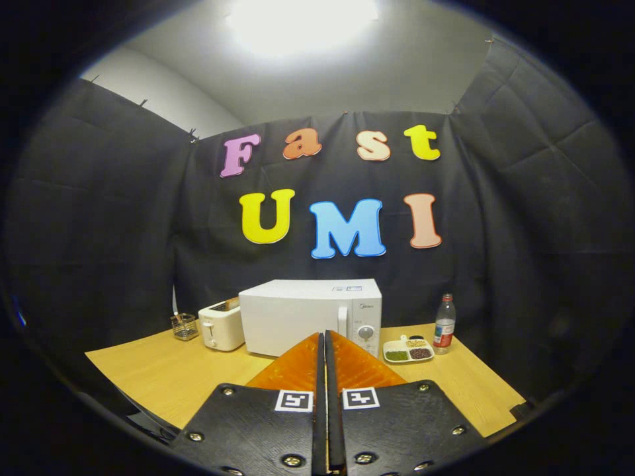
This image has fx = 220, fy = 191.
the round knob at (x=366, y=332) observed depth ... 490 millimetres
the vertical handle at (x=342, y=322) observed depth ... 493 millimetres
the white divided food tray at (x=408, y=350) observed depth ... 520 millimetres
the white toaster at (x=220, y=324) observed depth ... 576 millimetres
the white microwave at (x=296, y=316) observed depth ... 531 millimetres
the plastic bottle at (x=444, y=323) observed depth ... 488 millimetres
